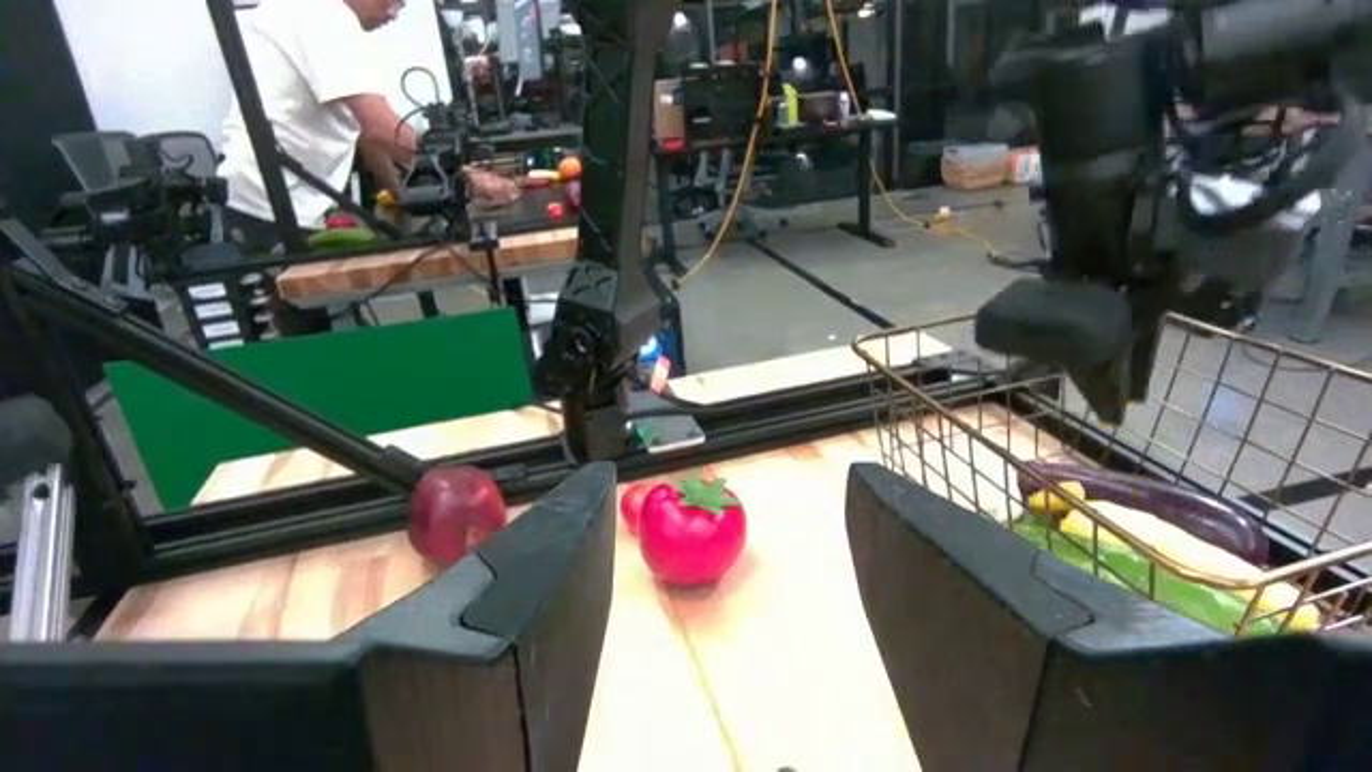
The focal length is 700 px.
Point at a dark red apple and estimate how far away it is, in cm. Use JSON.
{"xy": [455, 500], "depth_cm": 47.3}
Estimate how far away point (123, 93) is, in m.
3.091
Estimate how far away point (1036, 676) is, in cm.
6.5
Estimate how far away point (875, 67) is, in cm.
444.4
